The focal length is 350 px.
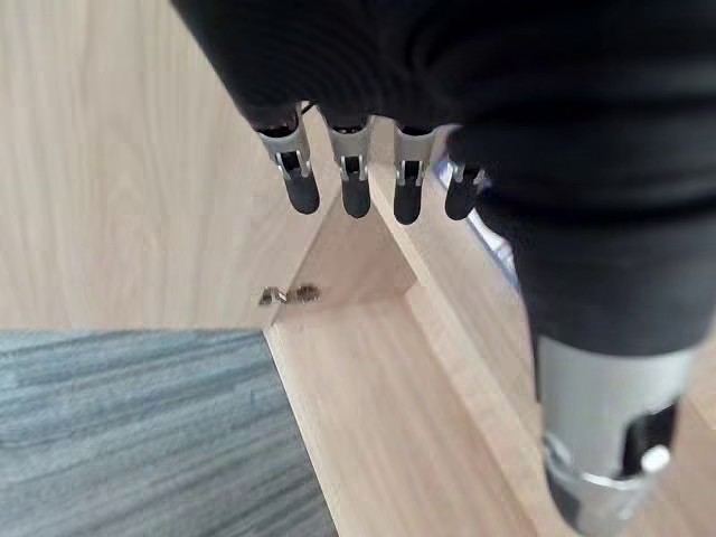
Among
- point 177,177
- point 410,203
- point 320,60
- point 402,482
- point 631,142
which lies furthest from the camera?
point 402,482

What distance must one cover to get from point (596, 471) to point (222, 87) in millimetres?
307

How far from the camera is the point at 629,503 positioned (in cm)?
9.7

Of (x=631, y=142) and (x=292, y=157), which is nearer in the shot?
(x=631, y=142)

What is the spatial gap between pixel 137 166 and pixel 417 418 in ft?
1.578

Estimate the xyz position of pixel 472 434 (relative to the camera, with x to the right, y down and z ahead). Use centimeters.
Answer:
(17.0, 23.2, 55.8)

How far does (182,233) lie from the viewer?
0.354m

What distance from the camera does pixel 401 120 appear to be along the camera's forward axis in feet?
0.288

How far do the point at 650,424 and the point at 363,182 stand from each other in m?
0.154

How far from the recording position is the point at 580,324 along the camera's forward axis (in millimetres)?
66

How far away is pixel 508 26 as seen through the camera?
0.153 feet

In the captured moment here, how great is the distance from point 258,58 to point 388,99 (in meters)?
0.028

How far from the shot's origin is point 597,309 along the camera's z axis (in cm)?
6.2

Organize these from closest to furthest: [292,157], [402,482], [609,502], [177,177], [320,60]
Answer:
1. [320,60]
2. [609,502]
3. [292,157]
4. [177,177]
5. [402,482]

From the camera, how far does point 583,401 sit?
0.080 meters

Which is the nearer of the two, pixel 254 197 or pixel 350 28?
pixel 350 28

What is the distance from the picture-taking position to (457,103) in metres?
0.059

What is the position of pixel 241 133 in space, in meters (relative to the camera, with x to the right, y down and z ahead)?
(-0.105, -0.130, 0.295)

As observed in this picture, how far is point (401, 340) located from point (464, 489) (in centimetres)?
24.4

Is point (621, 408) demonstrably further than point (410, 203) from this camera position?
No

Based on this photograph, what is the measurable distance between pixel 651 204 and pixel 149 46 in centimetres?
28.9

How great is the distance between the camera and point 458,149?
0.211ft

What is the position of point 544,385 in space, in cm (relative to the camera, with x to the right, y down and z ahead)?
(4.5, 2.4, 8.8)
